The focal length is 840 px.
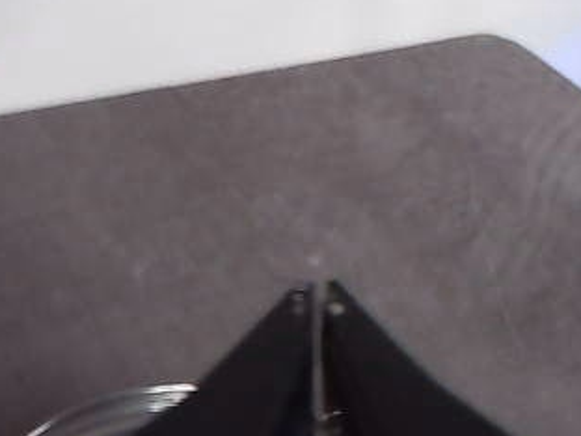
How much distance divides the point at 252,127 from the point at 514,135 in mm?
326

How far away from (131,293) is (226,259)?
90 millimetres

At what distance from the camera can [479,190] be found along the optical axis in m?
0.890

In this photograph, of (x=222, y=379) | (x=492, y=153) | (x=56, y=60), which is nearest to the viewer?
(x=222, y=379)

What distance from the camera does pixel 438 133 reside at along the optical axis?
96.0 centimetres

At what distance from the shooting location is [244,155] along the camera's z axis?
848mm

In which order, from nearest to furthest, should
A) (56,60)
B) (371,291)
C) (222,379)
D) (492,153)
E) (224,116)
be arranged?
(222,379) < (371,291) < (56,60) < (224,116) < (492,153)

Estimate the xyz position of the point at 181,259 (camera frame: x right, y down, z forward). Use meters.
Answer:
(-0.091, 0.035, 0.718)

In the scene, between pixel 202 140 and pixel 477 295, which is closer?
pixel 477 295

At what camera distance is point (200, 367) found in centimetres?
63.9

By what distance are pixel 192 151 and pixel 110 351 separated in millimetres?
258

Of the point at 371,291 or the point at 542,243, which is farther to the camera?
the point at 542,243

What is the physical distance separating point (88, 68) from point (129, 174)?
0.134 metres

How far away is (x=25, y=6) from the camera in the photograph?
0.753 meters

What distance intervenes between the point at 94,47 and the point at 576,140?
580 mm

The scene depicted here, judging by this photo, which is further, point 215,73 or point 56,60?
point 215,73

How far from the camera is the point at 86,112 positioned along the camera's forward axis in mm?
843

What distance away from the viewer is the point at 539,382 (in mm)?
705

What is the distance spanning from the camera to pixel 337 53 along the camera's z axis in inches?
41.21

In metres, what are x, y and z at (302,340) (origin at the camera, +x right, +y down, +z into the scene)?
(0.002, 0.016, 0.113)

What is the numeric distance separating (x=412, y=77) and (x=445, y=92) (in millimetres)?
46

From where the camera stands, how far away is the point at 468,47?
1.153 m

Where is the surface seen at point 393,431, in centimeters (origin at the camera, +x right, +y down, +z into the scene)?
(1.0, 2.1, 8.7)
